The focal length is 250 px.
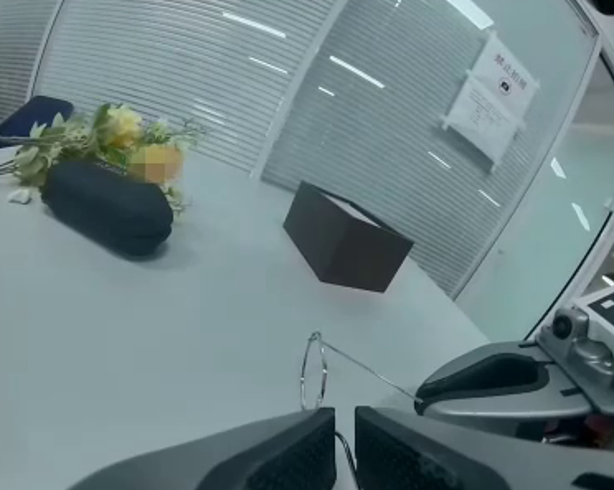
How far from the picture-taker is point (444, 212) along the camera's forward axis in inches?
38.97

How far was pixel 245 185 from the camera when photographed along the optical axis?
0.697m

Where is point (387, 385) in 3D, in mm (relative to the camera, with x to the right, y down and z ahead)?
(70, 124, 191)

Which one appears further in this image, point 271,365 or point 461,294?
point 461,294

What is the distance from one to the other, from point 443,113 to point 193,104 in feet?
2.950

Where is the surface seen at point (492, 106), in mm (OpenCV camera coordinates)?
(729, -609, 820)

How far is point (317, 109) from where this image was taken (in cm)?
84.5

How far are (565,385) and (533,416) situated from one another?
0.123 feet

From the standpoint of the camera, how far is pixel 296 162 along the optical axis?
35.49 inches

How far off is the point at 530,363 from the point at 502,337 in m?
1.995

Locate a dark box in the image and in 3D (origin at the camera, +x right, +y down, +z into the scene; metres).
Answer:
(345, 238), at (0.049, -0.009, 0.315)

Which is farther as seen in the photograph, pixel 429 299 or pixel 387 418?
pixel 429 299

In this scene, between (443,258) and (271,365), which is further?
(443,258)

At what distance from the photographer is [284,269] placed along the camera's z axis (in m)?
0.327

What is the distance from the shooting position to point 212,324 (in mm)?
187

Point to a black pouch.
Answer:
[106,207]

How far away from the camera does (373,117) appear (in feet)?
2.818

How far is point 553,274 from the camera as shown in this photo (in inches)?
50.22

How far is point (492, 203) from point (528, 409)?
3.934ft
